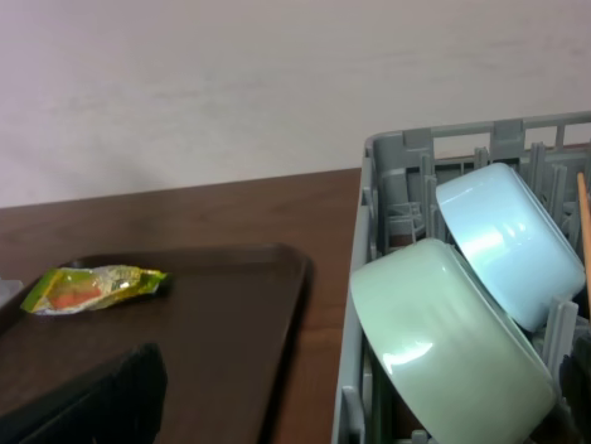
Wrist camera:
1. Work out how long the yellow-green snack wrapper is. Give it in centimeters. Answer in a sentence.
It comes to about 13.2 cm.
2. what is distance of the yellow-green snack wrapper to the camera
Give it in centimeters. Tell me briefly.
40.4 cm.
